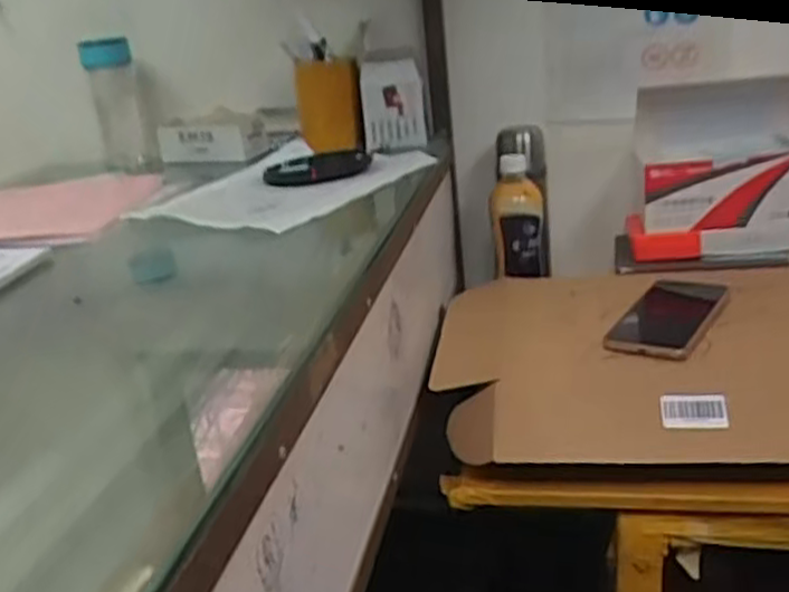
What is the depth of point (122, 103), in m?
1.073
